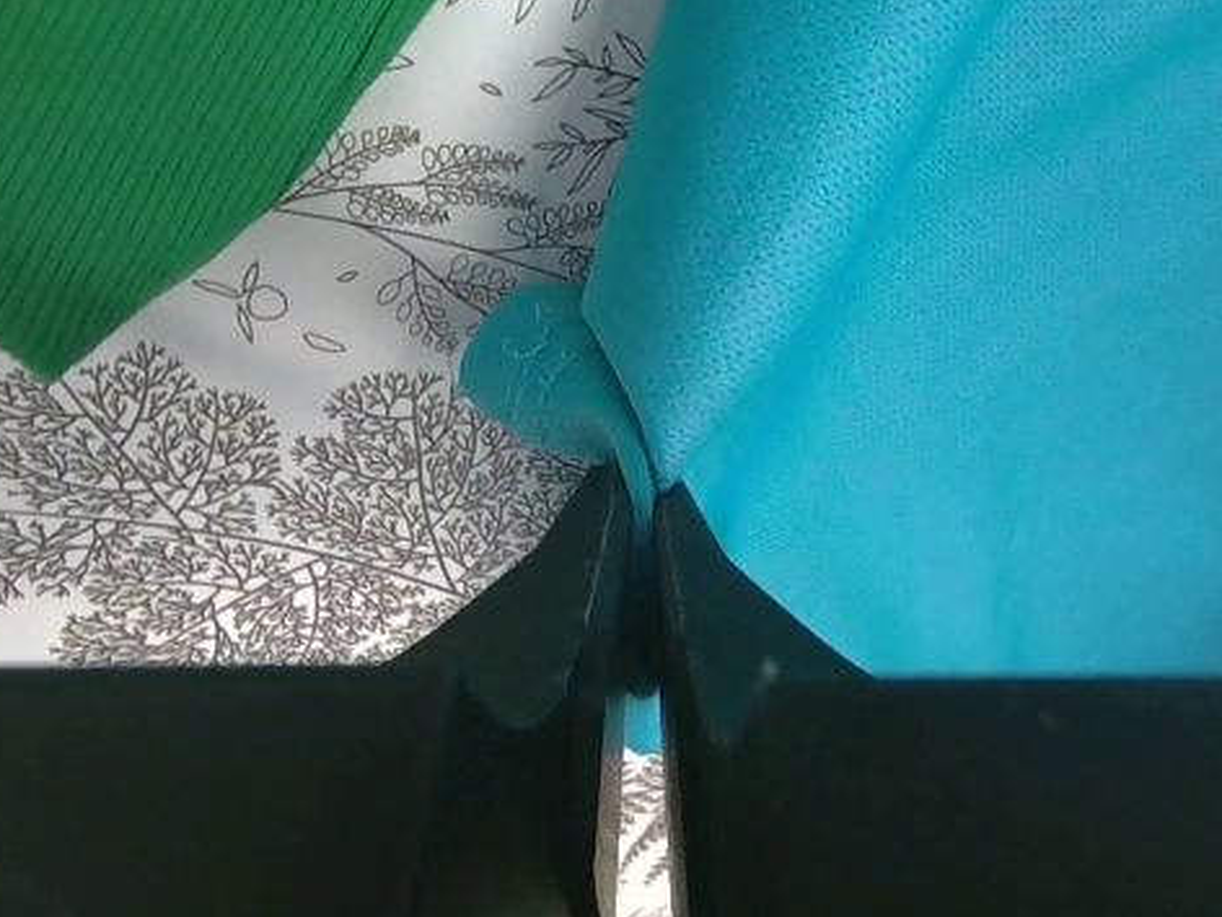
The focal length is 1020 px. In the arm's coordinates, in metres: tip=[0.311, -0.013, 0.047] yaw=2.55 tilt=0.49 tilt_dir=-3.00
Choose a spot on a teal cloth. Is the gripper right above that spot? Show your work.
Teal cloth: pixel (1036, 299)
Where the gripper would land: (570, 387)
Gap right in the image ≈ 0.093 m
Gap up in the image ≈ 0.003 m
Image right, in the arm's axes = (cos(yaw), sin(yaw)) = (cos(2.55), sin(2.55)) = (-0.830, 0.558)
Image up, in the arm's axes = (-sin(yaw), cos(yaw)) = (-0.558, -0.830)
Move = gap right * image right + gap up * image up = 0.093 * (-0.830, 0.558) + 0.003 * (-0.558, -0.830) = (-0.079, 0.049) m
Target = tip + move = (0.311, -0.013) + (-0.079, 0.049) = (0.232, 0.036) m
Length of the move = sqrt((-0.079)^2 + 0.049^2) = 0.093 m
Lined up (within 0.02 m)? 0.093 >= 0.02, so no
